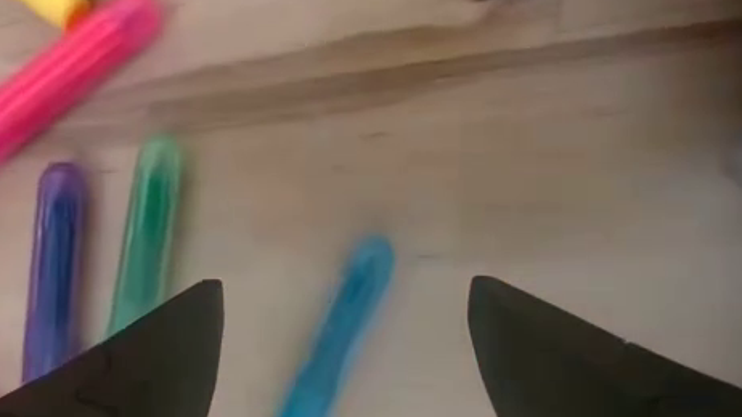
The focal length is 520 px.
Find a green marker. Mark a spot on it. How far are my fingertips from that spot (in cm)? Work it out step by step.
Where the fingertips would meet: at (351, 298), depth ≈ 10.9 cm
Green marker: at (142, 276), depth ≈ 12.6 cm
Forward = object depth - fingertip depth = 12.6 - 10.9 = 1.7 cm
Right of the fingertips ≈ -4.9 cm
Down from the fingertips ≈ -0.2 cm
Straight-line distance = sqrt(forward^2 + right^2 + down^2) = sqrt(1.7^2 + (-4.9)^2 + (-0.2)^2) = 5.2 cm
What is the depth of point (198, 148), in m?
0.118
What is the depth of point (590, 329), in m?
0.080
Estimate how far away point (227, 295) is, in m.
0.132
